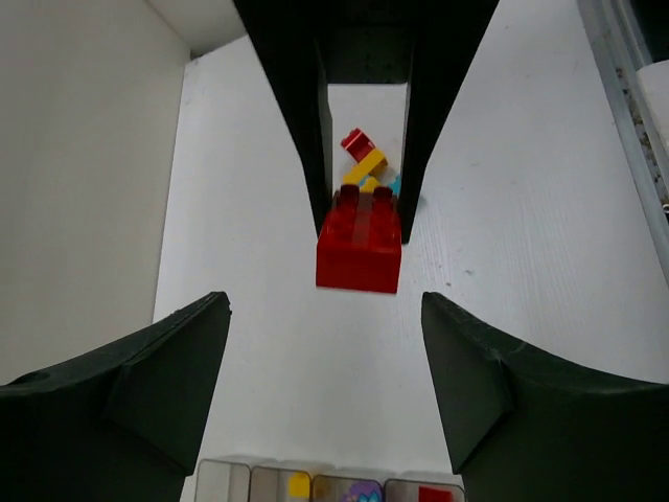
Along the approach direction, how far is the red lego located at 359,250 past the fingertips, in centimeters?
Roughly 1.7 centimetres.
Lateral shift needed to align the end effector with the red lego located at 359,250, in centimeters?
Estimate: 1.4 centimetres right.
